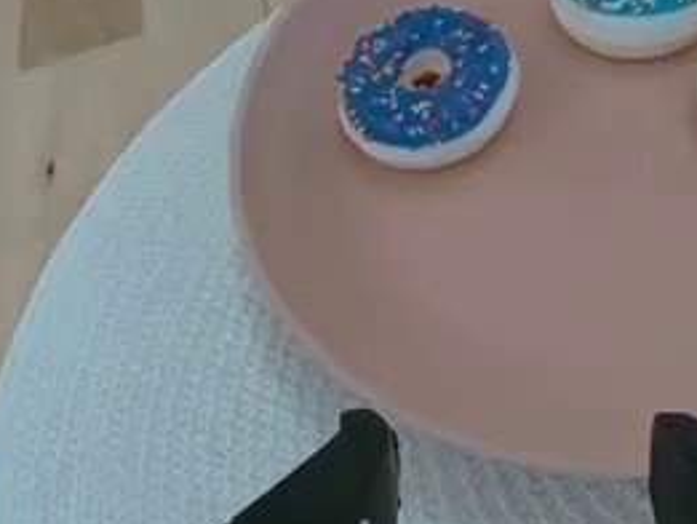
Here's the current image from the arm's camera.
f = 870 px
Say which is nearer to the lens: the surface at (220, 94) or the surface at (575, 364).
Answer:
The surface at (575, 364)
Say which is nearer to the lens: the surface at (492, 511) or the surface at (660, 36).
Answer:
The surface at (492, 511)
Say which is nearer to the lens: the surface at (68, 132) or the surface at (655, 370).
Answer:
The surface at (655, 370)
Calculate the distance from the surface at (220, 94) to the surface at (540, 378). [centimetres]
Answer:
About 14.0 centimeters
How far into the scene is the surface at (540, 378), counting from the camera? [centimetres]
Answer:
About 19.2 centimeters
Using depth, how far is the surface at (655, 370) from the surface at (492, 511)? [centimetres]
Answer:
About 4.8 centimeters
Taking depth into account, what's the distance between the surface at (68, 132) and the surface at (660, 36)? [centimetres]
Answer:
About 18.3 centimeters
